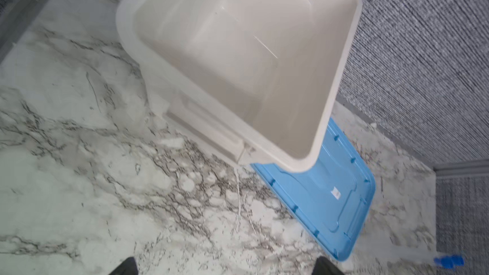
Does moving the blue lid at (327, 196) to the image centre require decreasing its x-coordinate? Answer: yes
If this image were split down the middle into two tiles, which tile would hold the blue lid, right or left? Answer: right
